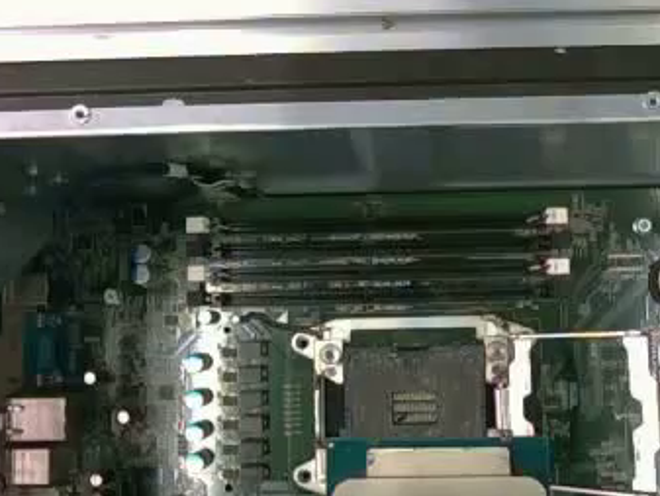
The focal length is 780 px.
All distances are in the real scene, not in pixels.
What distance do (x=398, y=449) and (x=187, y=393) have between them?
0.616 feet

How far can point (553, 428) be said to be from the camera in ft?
1.046

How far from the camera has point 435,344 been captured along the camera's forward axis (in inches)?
12.76

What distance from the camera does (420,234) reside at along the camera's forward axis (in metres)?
0.330

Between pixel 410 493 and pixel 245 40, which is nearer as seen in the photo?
pixel 410 493

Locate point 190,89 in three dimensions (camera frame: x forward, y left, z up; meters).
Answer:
(0.191, 0.033, 0.038)

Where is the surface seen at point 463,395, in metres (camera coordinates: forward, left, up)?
(0.319, -0.056, -0.061)

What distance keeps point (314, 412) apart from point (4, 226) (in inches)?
5.54

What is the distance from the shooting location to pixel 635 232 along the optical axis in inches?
12.71

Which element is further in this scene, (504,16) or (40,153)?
(504,16)

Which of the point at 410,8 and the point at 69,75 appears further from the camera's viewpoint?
the point at 410,8

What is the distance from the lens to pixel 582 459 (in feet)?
1.039

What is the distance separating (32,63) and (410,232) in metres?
0.176

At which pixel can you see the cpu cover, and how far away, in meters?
[645, 447], 0.272 meters

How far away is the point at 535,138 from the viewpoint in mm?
243

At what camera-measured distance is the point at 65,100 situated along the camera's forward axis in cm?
19.5

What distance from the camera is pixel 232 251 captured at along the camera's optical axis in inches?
13.21

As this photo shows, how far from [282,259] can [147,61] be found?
0.501 feet
